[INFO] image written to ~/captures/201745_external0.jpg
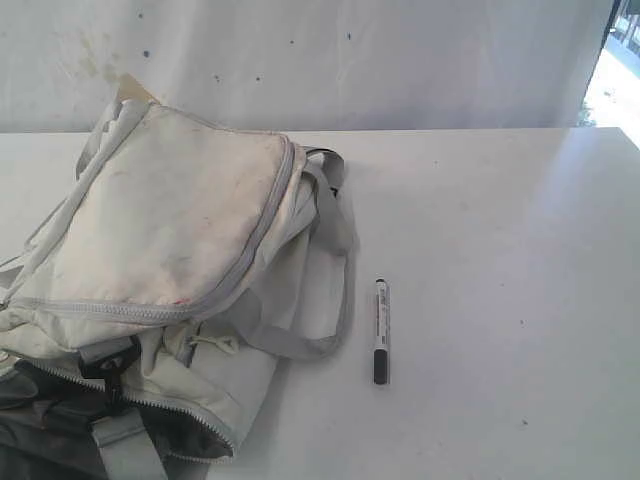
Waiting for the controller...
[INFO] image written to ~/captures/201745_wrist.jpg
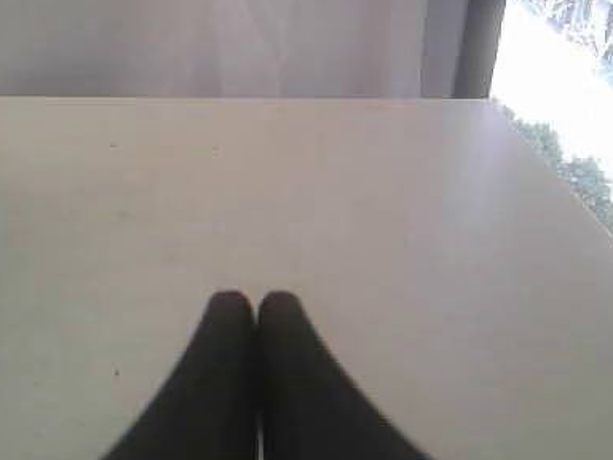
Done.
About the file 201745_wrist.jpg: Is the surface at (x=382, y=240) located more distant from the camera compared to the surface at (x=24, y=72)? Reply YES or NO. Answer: NO
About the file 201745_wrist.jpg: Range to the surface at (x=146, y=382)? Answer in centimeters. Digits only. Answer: 40.0
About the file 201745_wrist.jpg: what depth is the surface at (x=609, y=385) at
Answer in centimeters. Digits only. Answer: 43.3
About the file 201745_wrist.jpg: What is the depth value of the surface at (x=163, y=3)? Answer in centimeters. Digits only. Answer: 70.0
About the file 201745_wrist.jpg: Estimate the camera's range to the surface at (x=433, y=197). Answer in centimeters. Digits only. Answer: 60.1
